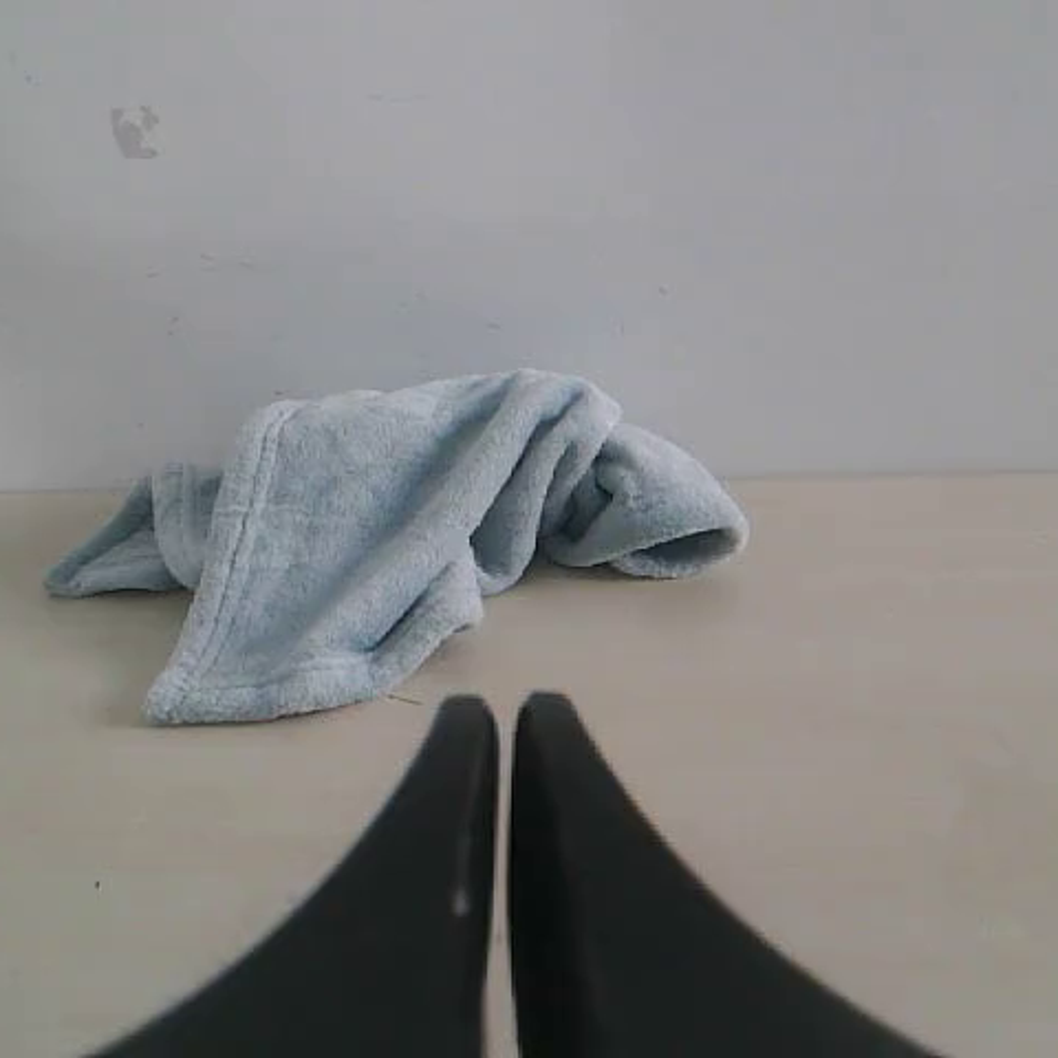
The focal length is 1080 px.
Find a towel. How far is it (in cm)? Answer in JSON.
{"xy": [364, 516], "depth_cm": 54.5}
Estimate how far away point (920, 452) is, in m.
0.67
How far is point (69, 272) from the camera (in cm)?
69.7
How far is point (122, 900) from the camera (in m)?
0.39
